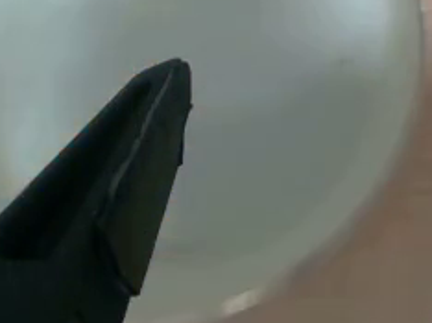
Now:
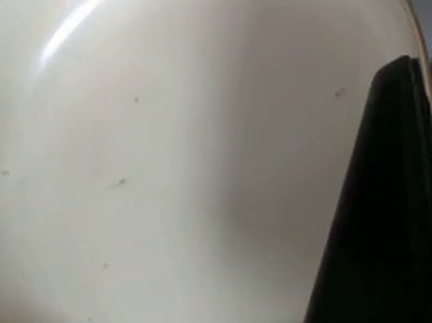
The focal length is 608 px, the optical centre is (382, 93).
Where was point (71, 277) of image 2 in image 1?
out of view
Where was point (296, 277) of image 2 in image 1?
out of view
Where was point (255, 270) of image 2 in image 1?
out of view
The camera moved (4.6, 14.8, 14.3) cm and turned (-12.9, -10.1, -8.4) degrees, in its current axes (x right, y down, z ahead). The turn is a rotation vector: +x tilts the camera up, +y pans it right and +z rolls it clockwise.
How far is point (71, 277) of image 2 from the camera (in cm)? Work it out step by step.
In image 1: out of view, so can't triangulate
Depth by eye ~ 17.5 cm
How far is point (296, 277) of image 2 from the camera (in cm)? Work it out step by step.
In image 1: out of view, so can't triangulate
Depth by eye ~ 16.5 cm
